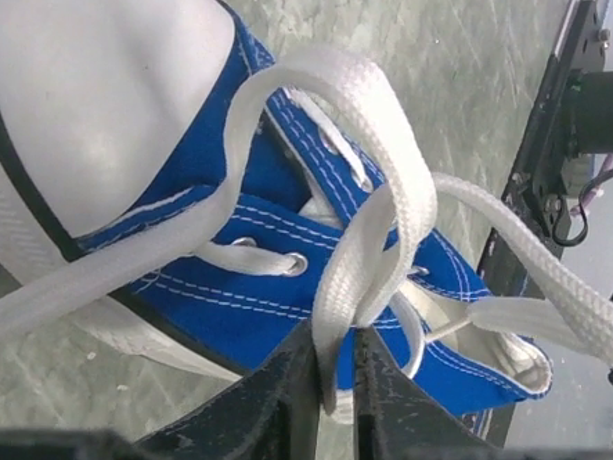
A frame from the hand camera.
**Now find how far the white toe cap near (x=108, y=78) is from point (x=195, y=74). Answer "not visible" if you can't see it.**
Roughly 0.8 inches.

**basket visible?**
Nope.

